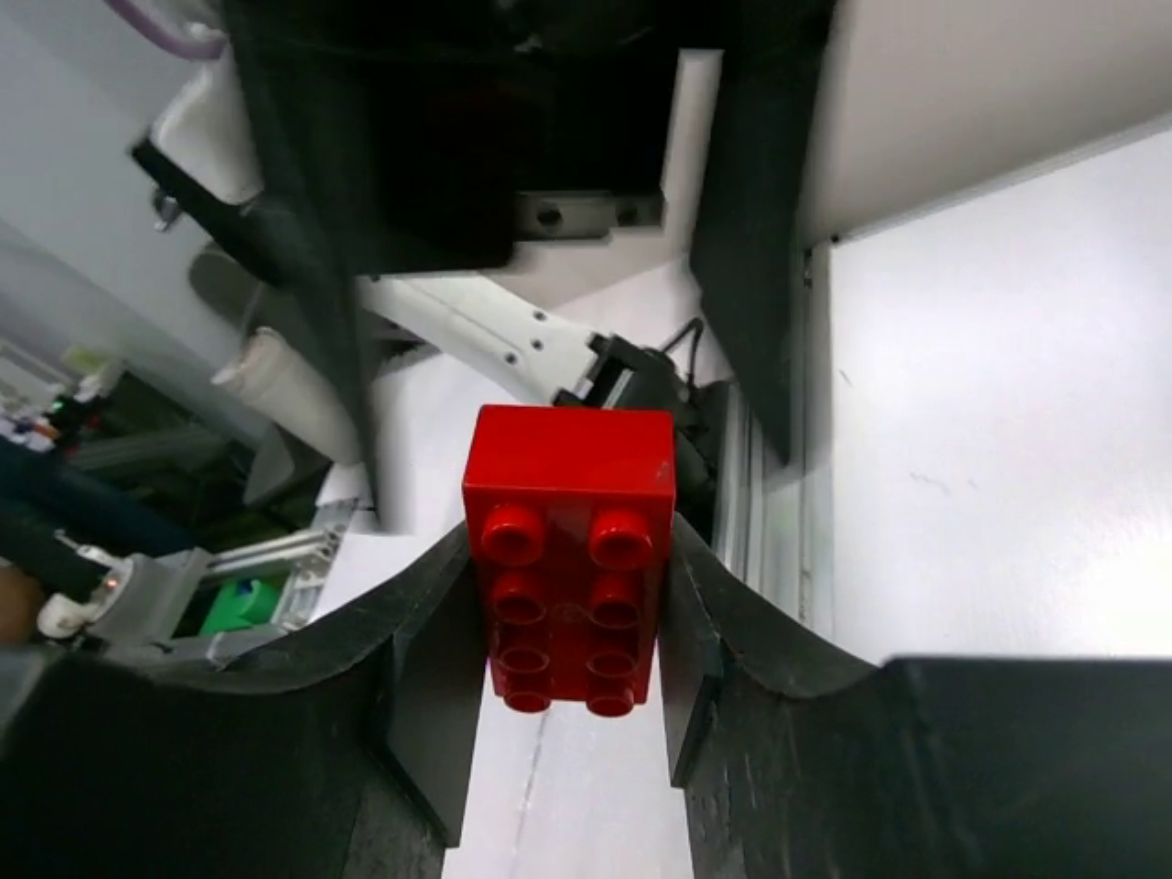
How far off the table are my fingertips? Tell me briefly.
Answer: The tool tip's height over the table is 322 mm.
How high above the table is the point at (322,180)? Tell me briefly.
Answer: Measured up from the table, the point at (322,180) is at 398 mm.
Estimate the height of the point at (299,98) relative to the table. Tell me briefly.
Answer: Relative to the table, the height of the point at (299,98) is 408 mm.
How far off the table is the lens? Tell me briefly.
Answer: The camera is 422 mm above the table.
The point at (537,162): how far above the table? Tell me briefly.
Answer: Measured up from the table, the point at (537,162) is at 363 mm.
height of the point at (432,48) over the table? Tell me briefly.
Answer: The point at (432,48) is 395 mm above the table.
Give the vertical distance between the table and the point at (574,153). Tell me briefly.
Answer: Measured up from the table, the point at (574,153) is at 359 mm.
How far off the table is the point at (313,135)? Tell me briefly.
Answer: Measured up from the table, the point at (313,135) is at 403 mm.
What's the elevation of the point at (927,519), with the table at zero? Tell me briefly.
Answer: Relative to the table, the height of the point at (927,519) is 0 mm.
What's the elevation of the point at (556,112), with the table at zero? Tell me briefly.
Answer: Measured up from the table, the point at (556,112) is at 369 mm.
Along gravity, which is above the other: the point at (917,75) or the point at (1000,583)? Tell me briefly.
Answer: The one that's higher is the point at (917,75).
